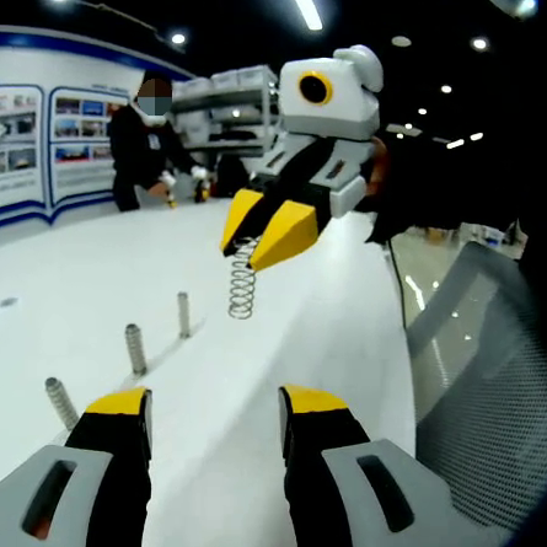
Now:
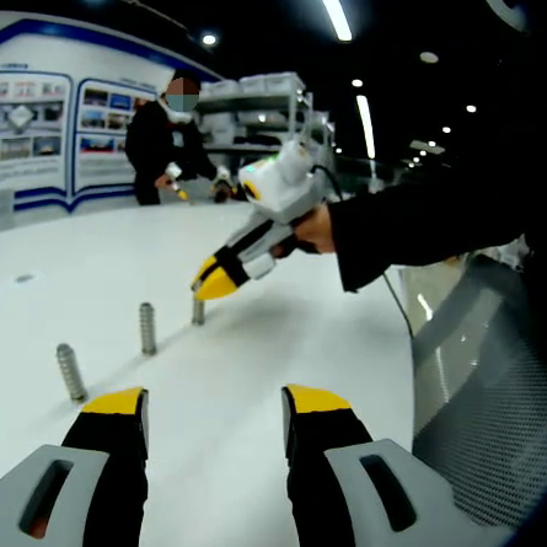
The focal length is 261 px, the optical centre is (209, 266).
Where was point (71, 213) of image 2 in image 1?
[52, 225]
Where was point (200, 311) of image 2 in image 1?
[187, 325]
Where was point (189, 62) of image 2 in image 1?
[160, 62]
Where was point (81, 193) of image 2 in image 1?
[60, 204]
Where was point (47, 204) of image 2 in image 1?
[27, 218]
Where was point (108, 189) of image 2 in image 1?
[87, 198]
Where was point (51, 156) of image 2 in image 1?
[27, 169]
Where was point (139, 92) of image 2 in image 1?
[111, 97]
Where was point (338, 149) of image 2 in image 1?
hidden
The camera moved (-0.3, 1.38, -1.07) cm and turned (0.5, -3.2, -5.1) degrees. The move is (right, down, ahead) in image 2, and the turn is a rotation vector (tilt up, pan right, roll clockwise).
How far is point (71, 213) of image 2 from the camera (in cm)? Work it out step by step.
In image 1: (52, 225)
Lens distortion: too large to triangulate
Depth by eye ≈ 207.0 cm
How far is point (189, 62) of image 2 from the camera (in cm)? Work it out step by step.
In image 1: (160, 62)
Lens distortion: too large to triangulate
Depth by eye ≈ 254.5 cm
